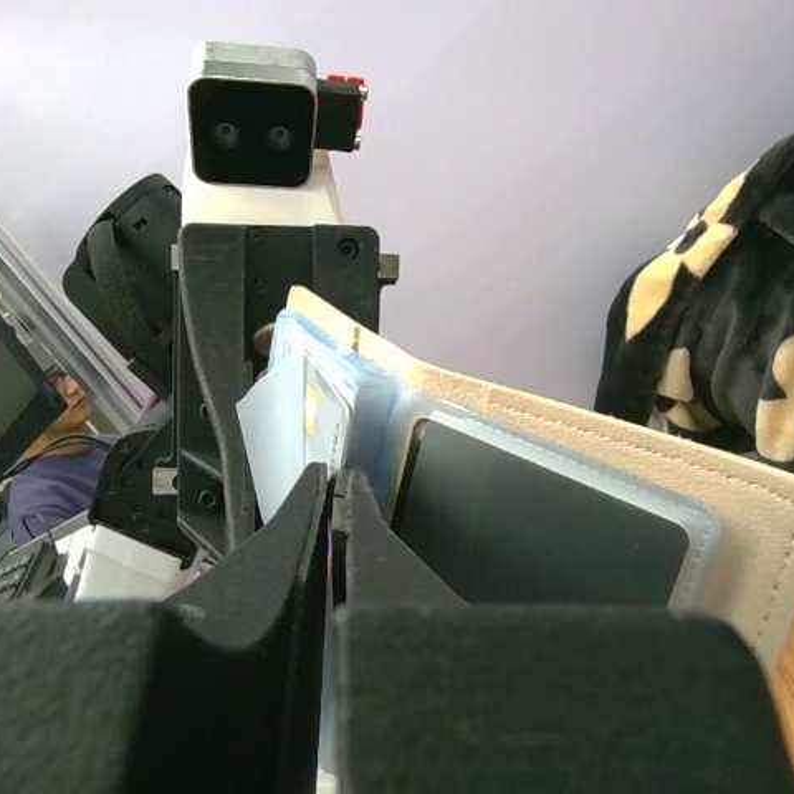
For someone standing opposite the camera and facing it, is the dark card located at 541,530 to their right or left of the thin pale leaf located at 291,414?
left
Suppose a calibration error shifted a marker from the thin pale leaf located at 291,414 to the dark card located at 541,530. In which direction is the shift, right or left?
right
